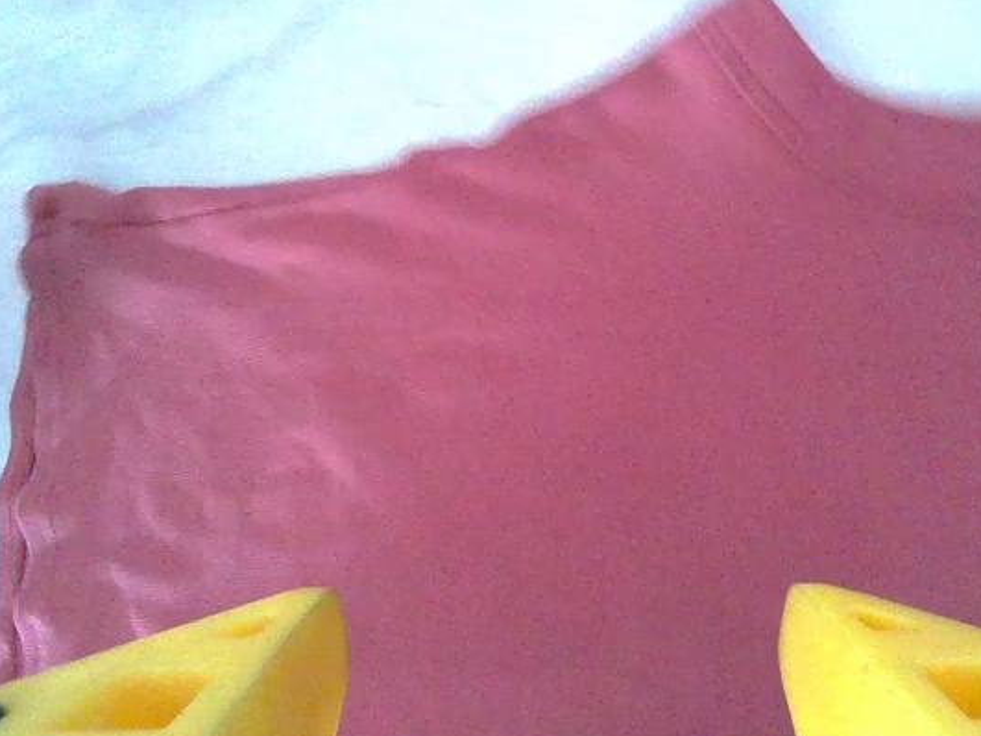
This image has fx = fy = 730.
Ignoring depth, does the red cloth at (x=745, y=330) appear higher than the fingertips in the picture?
yes
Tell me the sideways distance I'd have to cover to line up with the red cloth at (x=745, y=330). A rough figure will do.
0.05 m to the right
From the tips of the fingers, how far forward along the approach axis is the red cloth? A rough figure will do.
0.11 m
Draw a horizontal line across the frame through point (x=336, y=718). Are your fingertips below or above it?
above
